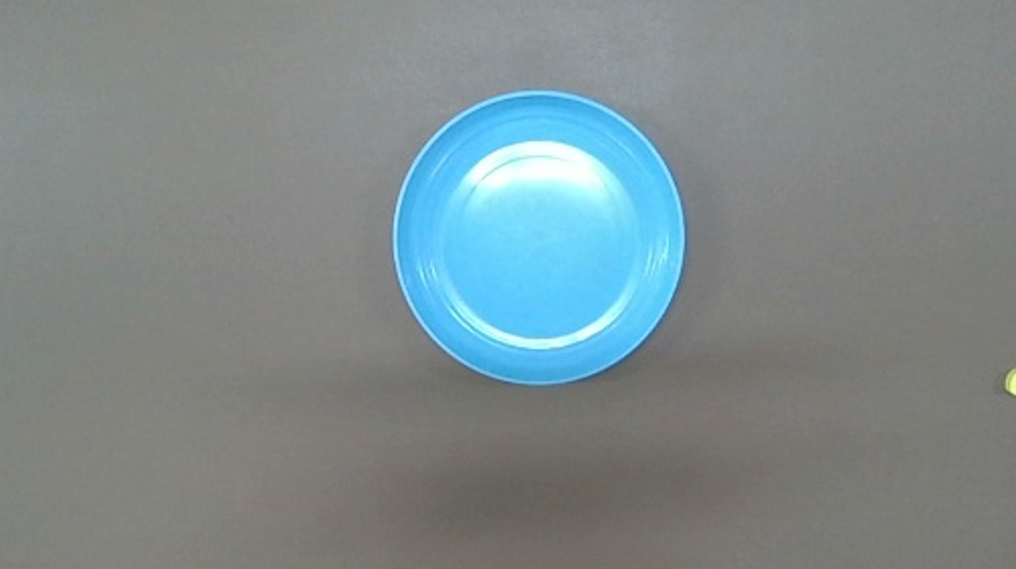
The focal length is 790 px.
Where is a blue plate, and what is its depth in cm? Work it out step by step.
Position in the image: (540, 233)
Endpoints: (539, 91), (539, 384)
Size in the image = 384 - 91 = 293 px
Actual size ≈ 19.7 cm
Depth = focal length · actual size / size in the image = 790 · 19.7 / 293 = 53.1 cm
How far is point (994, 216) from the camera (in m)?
0.530
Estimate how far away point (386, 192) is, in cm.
55.2
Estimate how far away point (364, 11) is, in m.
0.525
